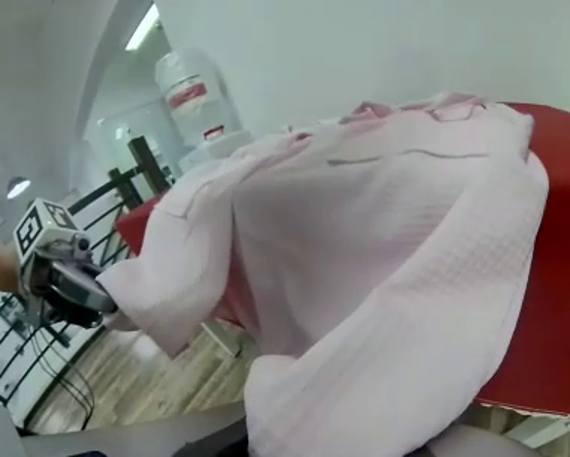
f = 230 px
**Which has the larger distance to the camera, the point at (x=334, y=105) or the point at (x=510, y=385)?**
The point at (x=334, y=105)

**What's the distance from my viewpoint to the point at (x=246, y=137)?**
Approximately 44.4 inches

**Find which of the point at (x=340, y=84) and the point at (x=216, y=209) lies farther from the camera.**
The point at (x=340, y=84)

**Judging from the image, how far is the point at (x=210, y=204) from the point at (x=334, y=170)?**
Approximately 5.9 inches

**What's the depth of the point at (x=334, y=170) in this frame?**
Approximately 7.1 inches

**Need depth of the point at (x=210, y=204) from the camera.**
Approximately 10.4 inches

